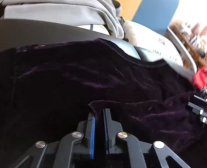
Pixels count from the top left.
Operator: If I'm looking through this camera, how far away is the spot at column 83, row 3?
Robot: 15.8 in or so.
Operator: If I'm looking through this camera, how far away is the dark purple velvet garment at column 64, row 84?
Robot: 5.5 in or so.
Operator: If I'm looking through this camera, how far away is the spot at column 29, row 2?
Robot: 12.1 in or so.
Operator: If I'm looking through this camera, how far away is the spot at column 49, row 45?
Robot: 5.9 in or so.
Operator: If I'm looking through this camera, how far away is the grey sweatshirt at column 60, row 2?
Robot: 14.2 in or so.
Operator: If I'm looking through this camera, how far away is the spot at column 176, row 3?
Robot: 26.1 in or so.
